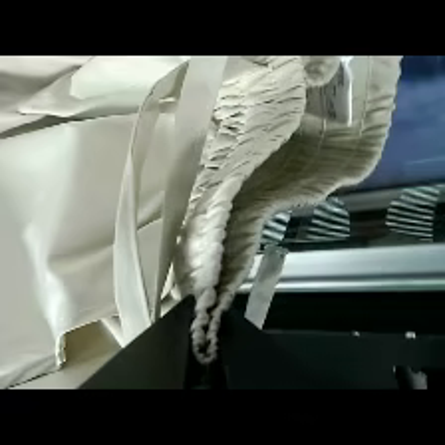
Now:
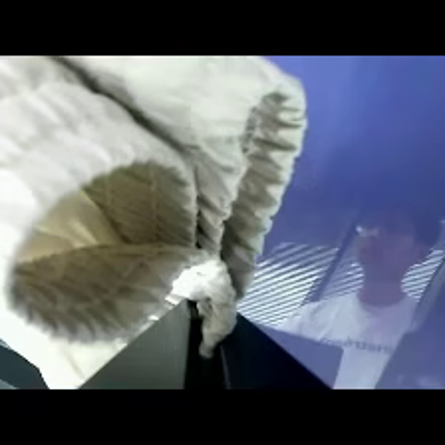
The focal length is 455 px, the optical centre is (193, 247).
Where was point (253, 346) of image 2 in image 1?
on the gripper
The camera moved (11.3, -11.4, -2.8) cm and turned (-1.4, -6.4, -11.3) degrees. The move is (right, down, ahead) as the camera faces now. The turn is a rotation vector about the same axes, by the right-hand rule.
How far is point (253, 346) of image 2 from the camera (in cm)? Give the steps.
Match in image 1: it moves with the camera, so can't triangulate
Estimated depth: about 12.0 cm
